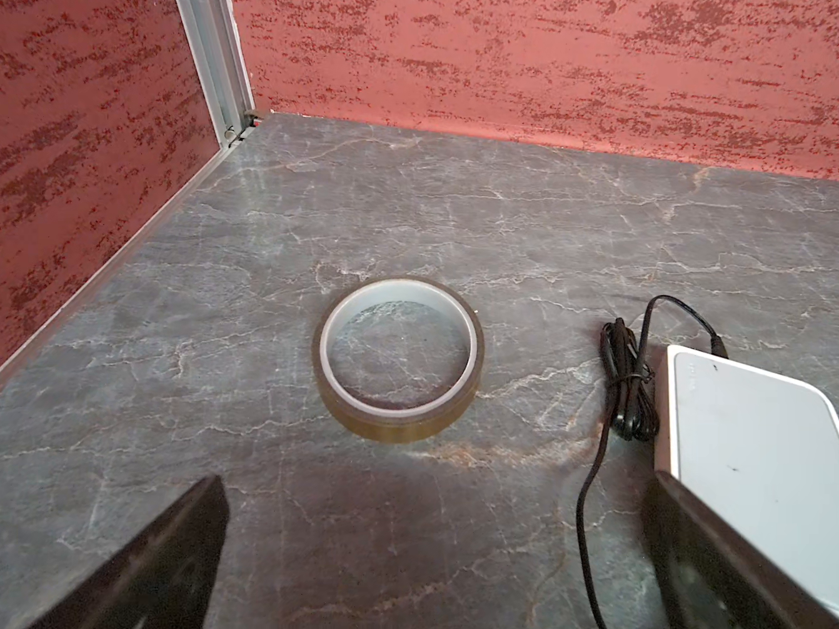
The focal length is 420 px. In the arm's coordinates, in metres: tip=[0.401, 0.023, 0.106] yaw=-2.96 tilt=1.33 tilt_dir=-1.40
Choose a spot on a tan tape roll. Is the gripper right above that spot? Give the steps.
Tan tape roll: at (386, 424)
Spot straight below the gripper: (418, 617)
Gap right in the image ~ -0.017 m
Gap up in the image ~ 0.064 m
Image right, in the arm's axes = (cos(yaw), sin(yaw)) = (cos(-2.96), sin(-2.96)) = (-0.984, -0.181)
Image up, in the arm's axes = (-sin(yaw), cos(yaw)) = (0.181, -0.984)
Move = gap right * image right + gap up * image up = -0.017 * (-0.984, -0.181) + 0.064 * (0.181, -0.984) = (0.028, -0.060) m
New position = tip + move = (0.401, 0.023) + (0.028, -0.060) = (0.429, -0.037) m
Distance to move = sqrt(0.028**2 + (-0.060)**2) = 0.066 m
Lined up (within 0.02 m)? 0.066 >= 0.02, so no
